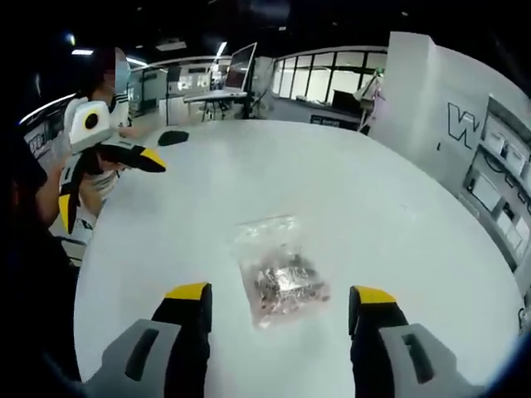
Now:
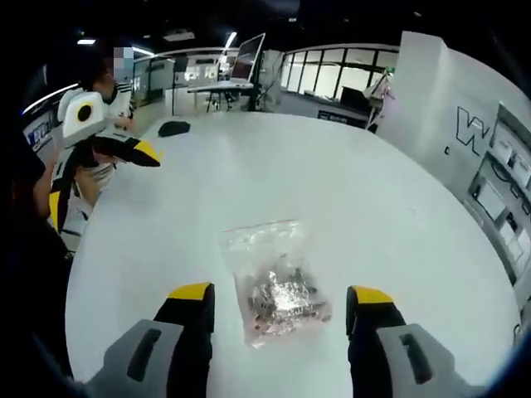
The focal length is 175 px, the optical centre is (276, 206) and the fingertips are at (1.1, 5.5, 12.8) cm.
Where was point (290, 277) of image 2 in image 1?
[290, 262]
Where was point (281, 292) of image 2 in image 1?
[283, 274]
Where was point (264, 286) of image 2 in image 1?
[268, 271]
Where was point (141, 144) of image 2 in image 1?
[146, 151]
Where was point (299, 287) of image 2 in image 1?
[299, 269]
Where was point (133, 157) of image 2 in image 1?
[138, 164]
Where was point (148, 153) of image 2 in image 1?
[154, 159]
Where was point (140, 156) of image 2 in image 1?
[146, 162]
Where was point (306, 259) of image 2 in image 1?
[304, 247]
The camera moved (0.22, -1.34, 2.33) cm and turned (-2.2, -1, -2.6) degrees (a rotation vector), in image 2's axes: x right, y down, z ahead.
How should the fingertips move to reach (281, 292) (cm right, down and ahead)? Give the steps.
In image 1: (283, 274)
Lens distortion: too large to triangulate
Depth by eye ≈ 13.3 cm
Right of the camera ≈ 0.5 cm
Down from the camera ≈ 7.1 cm
From the fingertips = (right, down, depth) − fingertips = (0.5, 7.1, 13.3) − (1.1, 5.5, 12.8) = (-0.6, 1.6, 0.5) cm
Between the fingers? maybe
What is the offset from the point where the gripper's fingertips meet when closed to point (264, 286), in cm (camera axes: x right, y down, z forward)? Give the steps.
In image 1: (268, 271)
Lens distortion: too large to triangulate
Depth by eye ≈ 14.2 cm
Right of the camera ≈ -1.0 cm
Down from the camera ≈ 7.0 cm
From the fingertips = (right, down, depth) − fingertips = (-1.0, 7.0, 14.2) − (1.1, 5.5, 12.8) = (-2.1, 1.5, 1.4) cm
Between the fingers? maybe
